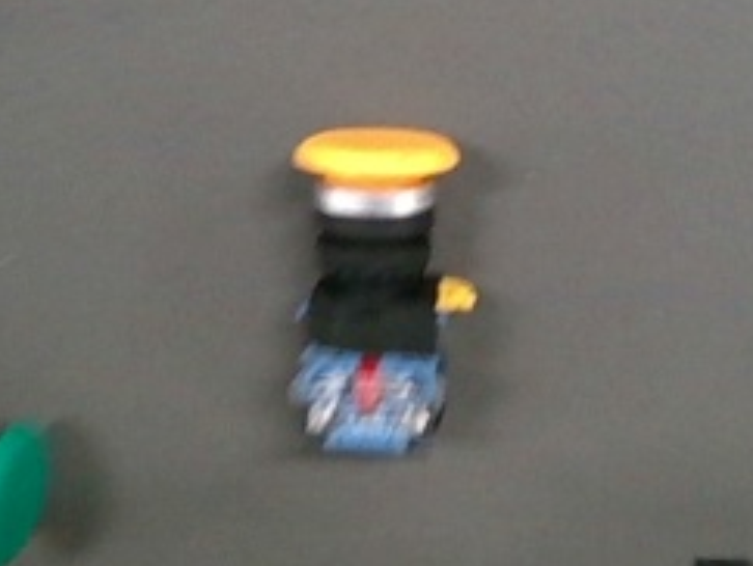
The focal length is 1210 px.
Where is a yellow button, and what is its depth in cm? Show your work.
Position in the image: (378, 281)
Edges: (379, 453), (388, 130)
Apparent span = sqrt((388 - 379)^2 + (453 - 130)^2) = 323 px
True span ≈ 7.9 cm
Distance = focal length * true span / apparent span = 1210 * 7.9 / 323 = 29.6 cm
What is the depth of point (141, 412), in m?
0.325
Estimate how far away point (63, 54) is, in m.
0.313
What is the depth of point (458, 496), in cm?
32.5
